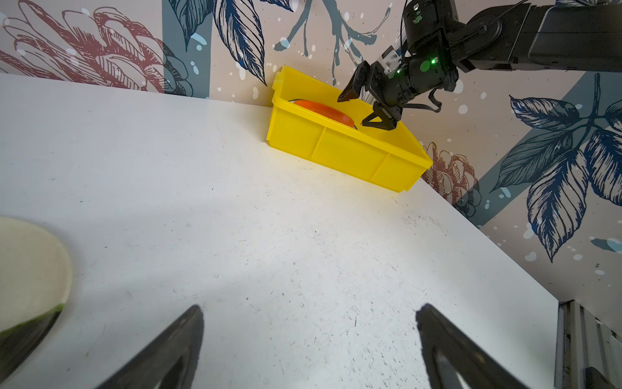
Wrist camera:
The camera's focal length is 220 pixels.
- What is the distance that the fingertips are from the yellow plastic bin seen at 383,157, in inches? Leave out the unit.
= 16
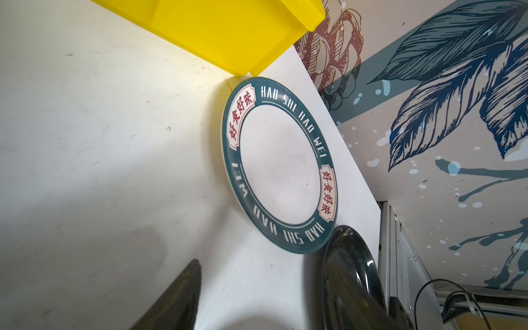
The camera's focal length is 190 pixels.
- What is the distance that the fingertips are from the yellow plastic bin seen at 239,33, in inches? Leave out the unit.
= 7
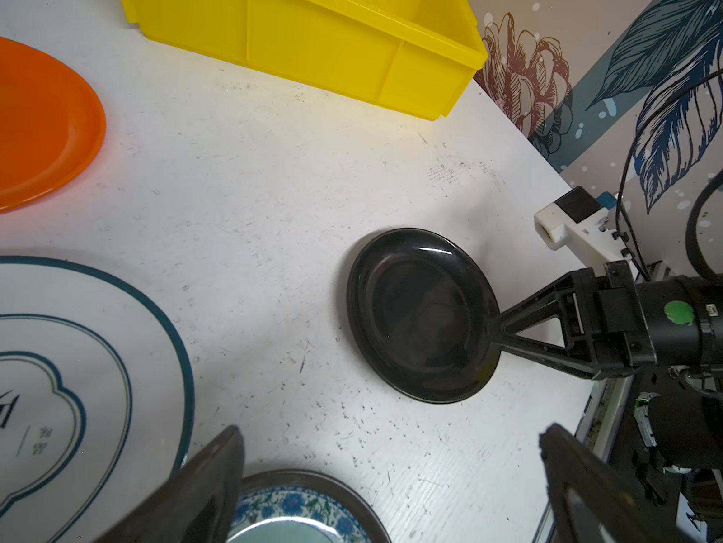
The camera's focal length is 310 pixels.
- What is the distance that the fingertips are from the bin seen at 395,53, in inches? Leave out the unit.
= 14
